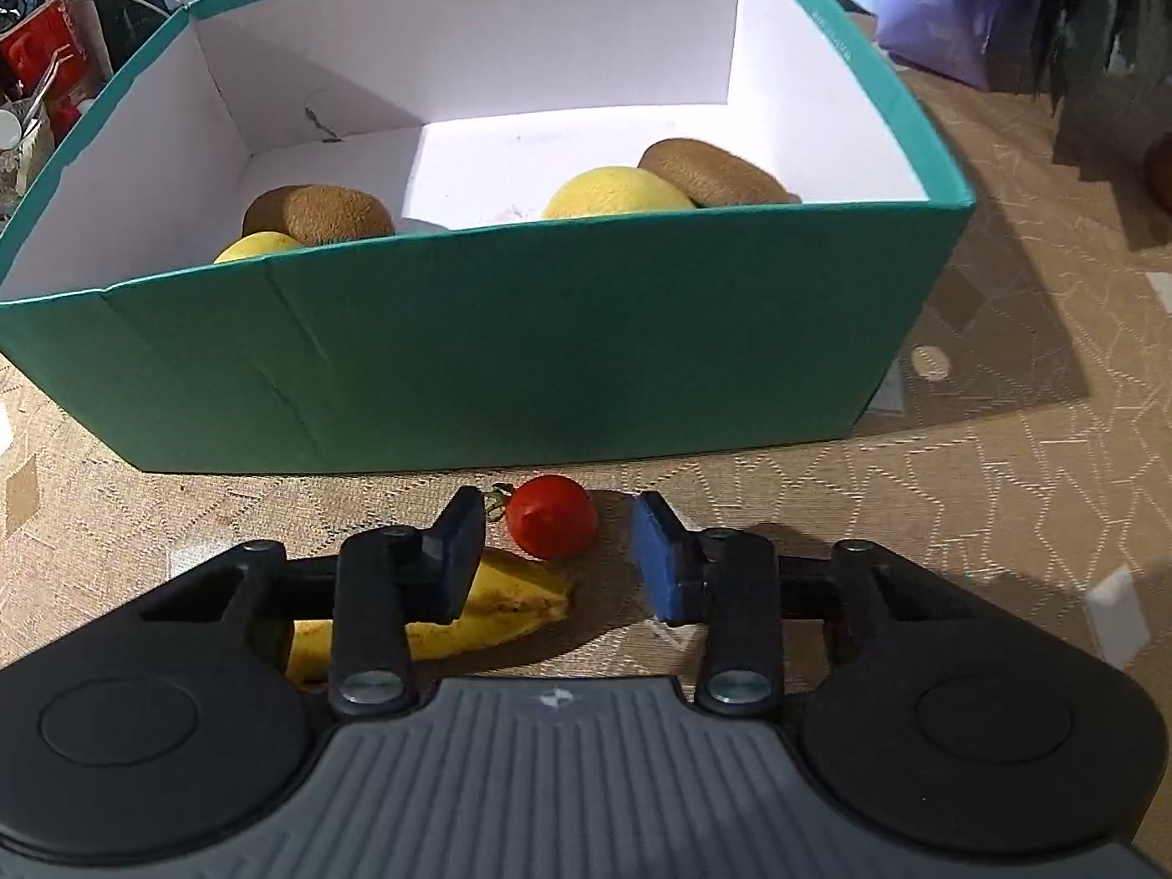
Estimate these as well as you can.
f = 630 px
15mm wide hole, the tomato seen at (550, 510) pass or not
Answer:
No
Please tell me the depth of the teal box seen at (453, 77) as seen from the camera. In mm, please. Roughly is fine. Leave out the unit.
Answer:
300
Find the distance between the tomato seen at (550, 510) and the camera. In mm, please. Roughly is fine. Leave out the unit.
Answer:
175
